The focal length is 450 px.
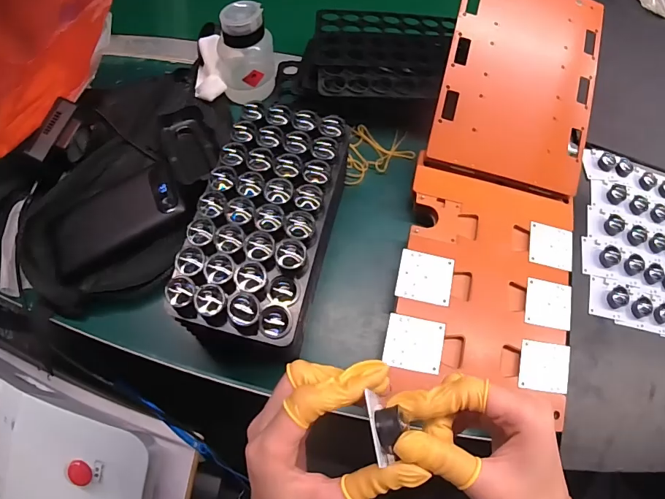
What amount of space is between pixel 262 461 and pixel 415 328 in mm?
186

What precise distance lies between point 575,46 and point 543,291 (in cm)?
26.3

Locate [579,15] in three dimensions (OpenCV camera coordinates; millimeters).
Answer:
(256, -258, 383)

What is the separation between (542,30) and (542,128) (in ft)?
0.360

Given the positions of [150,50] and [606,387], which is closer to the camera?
[606,387]

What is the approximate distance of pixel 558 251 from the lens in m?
0.393

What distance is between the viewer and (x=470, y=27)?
398 millimetres

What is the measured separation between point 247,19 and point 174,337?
0.312 m

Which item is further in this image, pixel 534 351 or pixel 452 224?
pixel 452 224

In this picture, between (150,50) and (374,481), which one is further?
(150,50)

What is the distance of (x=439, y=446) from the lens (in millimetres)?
212

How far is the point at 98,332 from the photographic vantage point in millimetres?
384

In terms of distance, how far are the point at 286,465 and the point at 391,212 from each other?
288mm

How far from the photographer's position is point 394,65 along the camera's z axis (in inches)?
17.14

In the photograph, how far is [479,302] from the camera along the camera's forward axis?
0.378 meters

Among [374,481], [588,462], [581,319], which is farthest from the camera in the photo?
[581,319]

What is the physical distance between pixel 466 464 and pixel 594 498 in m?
0.822

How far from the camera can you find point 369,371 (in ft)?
0.760

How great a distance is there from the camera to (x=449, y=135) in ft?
1.345

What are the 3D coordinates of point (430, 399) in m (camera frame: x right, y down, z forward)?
(0.052, 0.082, 0.231)

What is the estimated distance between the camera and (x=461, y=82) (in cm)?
40.3

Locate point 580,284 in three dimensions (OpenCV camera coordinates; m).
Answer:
(0.255, 0.036, 0.413)

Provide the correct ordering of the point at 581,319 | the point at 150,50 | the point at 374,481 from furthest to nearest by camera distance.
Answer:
the point at 150,50 → the point at 581,319 → the point at 374,481
